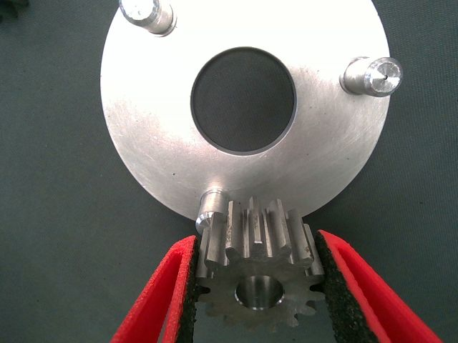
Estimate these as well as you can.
The pins at (372, 76) width, in millimeters?
=> Approx. 14 mm.
Which would the camera see as farther away: the pins at (372, 76) or the disc at (158, 143)?
=> The disc.
